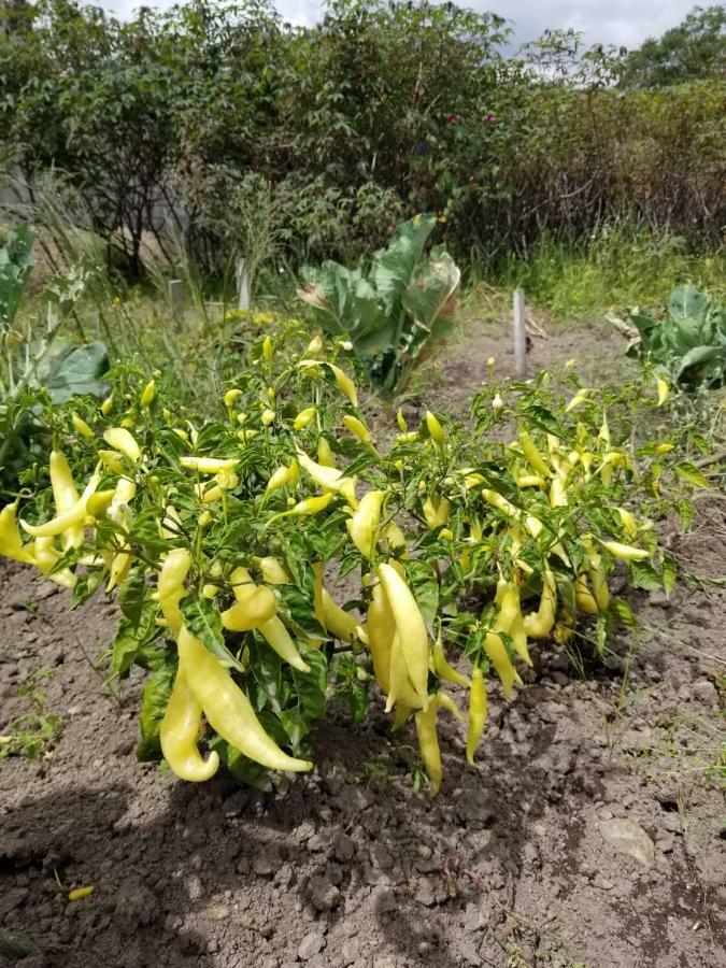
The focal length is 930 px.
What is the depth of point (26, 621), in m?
1.34
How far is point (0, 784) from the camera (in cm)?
107.9
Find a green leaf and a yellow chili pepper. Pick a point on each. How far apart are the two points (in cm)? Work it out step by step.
Green leaf: pixel (154, 712), depth ≈ 91.0 cm
Yellow chili pepper: pixel (408, 629), depth ≈ 84.7 cm
Gap across the image ≈ 26.0 cm
Depth gap = 91.0 − 84.7 = 6.3 cm
Straight-line distance = √(gap across the image² + depth gap²) = √(26.0² + 6.3²) = 26.8 cm
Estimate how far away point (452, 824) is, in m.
1.02
